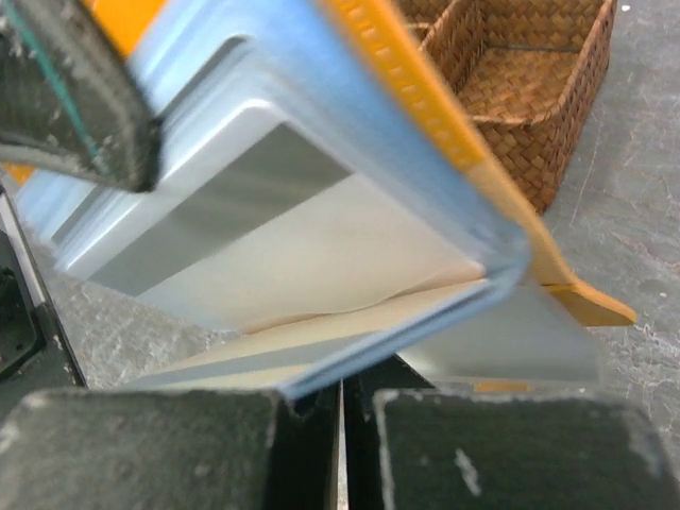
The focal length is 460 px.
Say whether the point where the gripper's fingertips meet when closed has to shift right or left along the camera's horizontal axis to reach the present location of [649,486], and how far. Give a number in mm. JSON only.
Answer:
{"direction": "right", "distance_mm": 20}

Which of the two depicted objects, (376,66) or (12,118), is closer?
(376,66)

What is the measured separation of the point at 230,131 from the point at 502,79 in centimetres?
39.4

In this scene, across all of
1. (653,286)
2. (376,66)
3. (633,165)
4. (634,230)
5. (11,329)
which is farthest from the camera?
(11,329)

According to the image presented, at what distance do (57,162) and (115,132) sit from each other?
1.7cm

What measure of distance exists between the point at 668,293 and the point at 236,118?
277 mm

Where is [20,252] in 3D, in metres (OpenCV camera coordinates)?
(-0.320, -0.003, 0.462)

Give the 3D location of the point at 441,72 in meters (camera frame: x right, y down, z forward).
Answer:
(0.079, -0.142, 0.357)

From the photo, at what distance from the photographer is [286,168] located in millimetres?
68

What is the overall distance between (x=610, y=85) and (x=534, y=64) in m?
0.07

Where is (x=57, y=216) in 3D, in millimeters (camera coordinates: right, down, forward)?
(-60, -8, 98)

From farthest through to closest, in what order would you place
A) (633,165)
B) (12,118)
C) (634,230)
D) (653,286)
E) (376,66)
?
(633,165), (634,230), (653,286), (12,118), (376,66)

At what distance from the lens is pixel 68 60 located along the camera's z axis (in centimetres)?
7.2

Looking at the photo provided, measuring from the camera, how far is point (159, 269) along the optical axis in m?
0.09

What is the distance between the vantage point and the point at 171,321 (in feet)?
1.15

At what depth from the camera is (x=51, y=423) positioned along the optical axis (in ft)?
0.11

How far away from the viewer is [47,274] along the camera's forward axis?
1.409 feet

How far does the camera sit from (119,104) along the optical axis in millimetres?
70

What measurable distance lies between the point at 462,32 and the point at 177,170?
0.37m

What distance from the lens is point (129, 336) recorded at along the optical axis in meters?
0.35

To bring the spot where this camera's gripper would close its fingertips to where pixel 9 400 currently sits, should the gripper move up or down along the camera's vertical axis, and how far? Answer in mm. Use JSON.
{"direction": "down", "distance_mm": 92}

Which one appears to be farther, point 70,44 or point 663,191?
point 663,191

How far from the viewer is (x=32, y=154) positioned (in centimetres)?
8.3

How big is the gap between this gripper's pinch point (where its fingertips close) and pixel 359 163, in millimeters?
90

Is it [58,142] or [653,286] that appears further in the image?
[653,286]

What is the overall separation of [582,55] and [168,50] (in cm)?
28.3

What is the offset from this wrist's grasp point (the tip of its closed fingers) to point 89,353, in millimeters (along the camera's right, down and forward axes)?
(-194, 59, 206)
